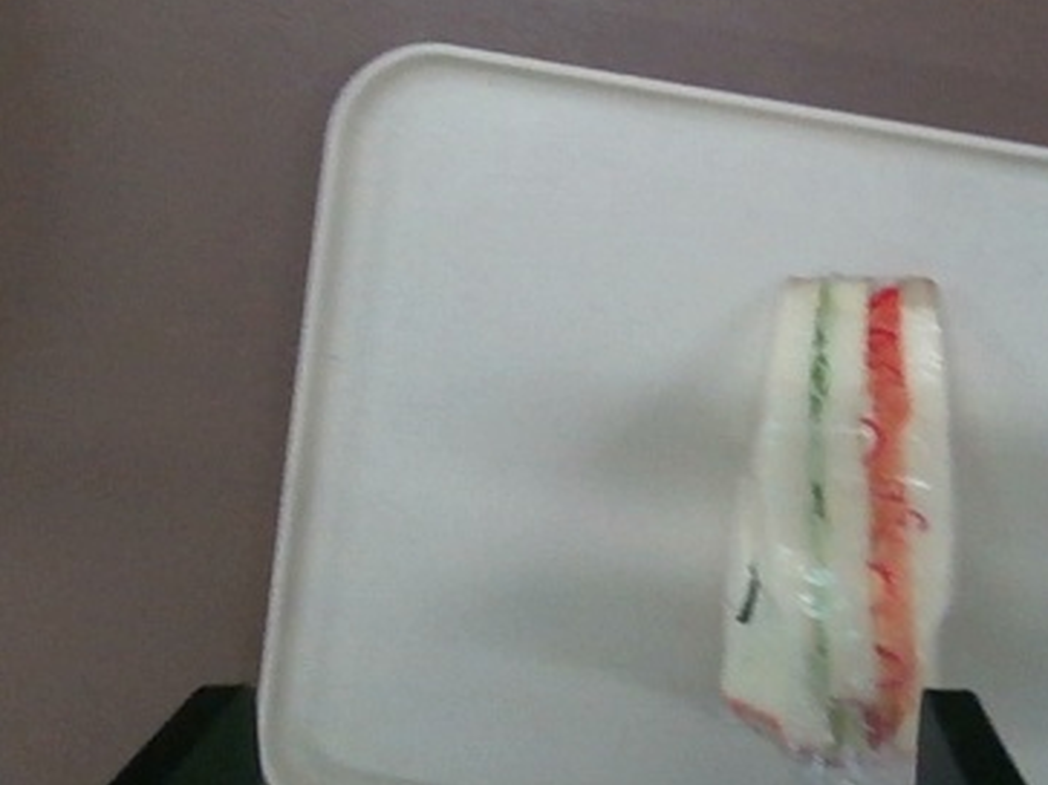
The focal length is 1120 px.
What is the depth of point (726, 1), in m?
0.345
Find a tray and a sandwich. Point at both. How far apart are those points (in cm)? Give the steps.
Tray: pixel (500, 445), depth: about 36.5 cm
Sandwich: pixel (841, 518), depth: about 31.6 cm
Gap in the image plane: about 10.5 cm
Depth gap = 36.5 - 31.6 = 4.9 cm
Distance = sqrt(gap in the image plane^2 + depth gap^2) = sqrt(10.5^2 + 4.9^2) = 11.6 cm
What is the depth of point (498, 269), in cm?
35.7
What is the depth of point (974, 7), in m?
0.340
